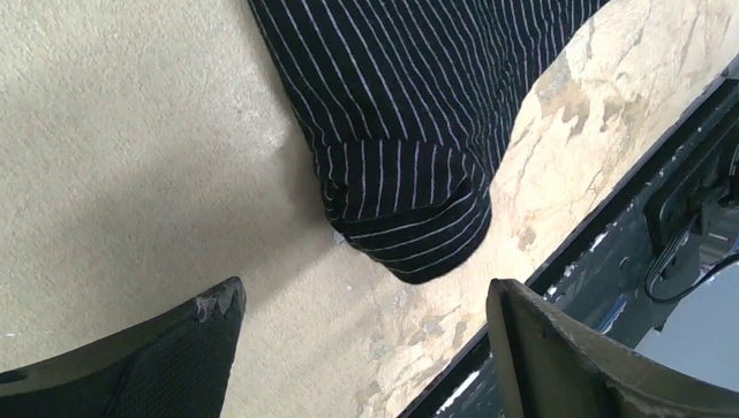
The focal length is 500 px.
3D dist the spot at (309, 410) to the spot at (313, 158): 10.1 centimetres
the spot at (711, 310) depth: 40.1 centimetres
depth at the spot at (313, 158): 16.1 centimetres
